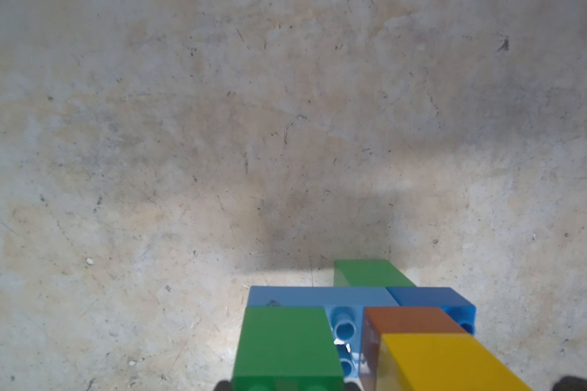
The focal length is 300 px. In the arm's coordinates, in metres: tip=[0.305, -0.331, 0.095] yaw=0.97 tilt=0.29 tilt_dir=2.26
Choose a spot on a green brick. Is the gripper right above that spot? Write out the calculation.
Green brick: at (287, 374)
Going straight down, the gripper lands at: (279, 389)
Error right in the image ≈ 0.001 m
Error up in the image ≈ 0.018 m
Image right, in the arm's axes = (cos(yaw), sin(yaw)) = (cos(0.97), sin(0.97)) = (0.565, 0.825)
Image up, in the arm's axes = (-sin(yaw), cos(yaw)) = (-0.825, 0.565)
Move = error right × image right + error up × image up = 0.001 × (0.565, 0.825) + 0.018 × (-0.825, 0.565) = (-0.014, 0.011) m
Target = tip + move = (0.305, -0.331) + (-0.014, 0.011) = (0.291, -0.320) m
Distance to move = √((-0.014)² + 0.011²) = 0.018 m
Lined up (within 0.02 m)? 0.018 < 0.02, so yes
